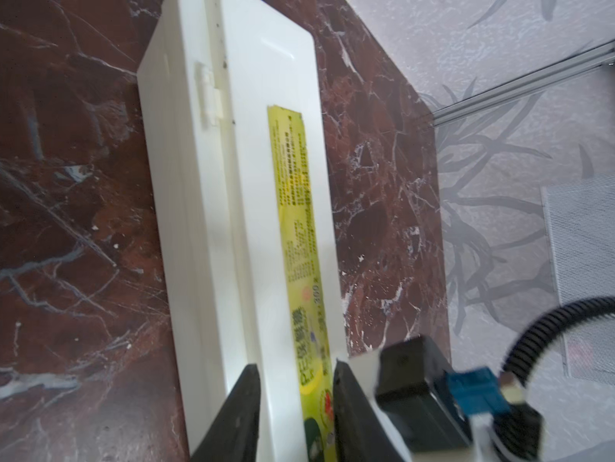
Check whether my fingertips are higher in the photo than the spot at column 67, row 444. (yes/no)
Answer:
yes
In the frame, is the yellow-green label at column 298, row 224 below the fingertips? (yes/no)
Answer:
no
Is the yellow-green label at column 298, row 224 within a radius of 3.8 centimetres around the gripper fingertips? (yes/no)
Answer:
no
